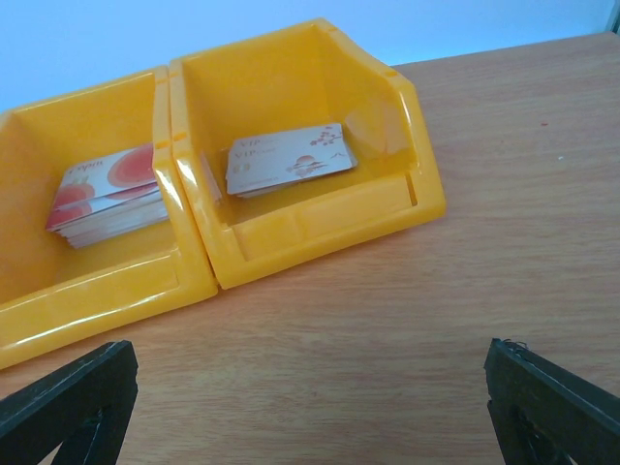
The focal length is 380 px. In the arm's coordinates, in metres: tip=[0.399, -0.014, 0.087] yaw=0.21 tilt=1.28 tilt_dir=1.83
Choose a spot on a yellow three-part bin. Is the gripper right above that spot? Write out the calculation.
Yellow three-part bin: pixel (302, 75)
Going straight down, the gripper lands at: (342, 459)
Offset right in the image ~ -0.009 m
Offset up in the image ~ 0.248 m
Image right, in the arm's axes = (cos(yaw), sin(yaw)) = (cos(0.21), sin(0.21)) = (0.978, 0.208)
Image up, in the arm's axes = (-sin(yaw), cos(yaw)) = (-0.208, 0.978)
Move = offset right * image right + offset up * image up = -0.009 * (0.978, 0.208) + 0.248 * (-0.208, 0.978) = (-0.060, 0.241) m
Goal = tip + move = (0.399, -0.014) + (-0.060, 0.241) = (0.339, 0.227) m
Distance to move = sqrt((-0.060)**2 + 0.241**2) = 0.248 m
Lined up (within 0.02 m)? 0.248 >= 0.02, so no
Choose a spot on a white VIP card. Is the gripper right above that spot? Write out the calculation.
White VIP card: pixel (267, 160)
Going straight down, the gripper lands at: (342, 459)
Offset right in the image ~ -0.041 m
Offset up in the image ~ 0.193 m
Image right, in the arm's axes = (cos(yaw), sin(yaw)) = (cos(0.21), sin(0.21)) = (0.978, 0.208)
Image up, in the arm's axes = (-sin(yaw), cos(yaw)) = (-0.208, 0.978)
Move = offset right * image right + offset up * image up = -0.041 * (0.978, 0.208) + 0.193 * (-0.208, 0.978) = (-0.080, 0.180) m
Goal = tip + move = (0.399, -0.014) + (-0.080, 0.180) = (0.319, 0.166) m
Distance to move = sqrt((-0.080)**2 + 0.180**2) = 0.197 m
Lined up (within 0.02 m)? 0.197 >= 0.02, so no
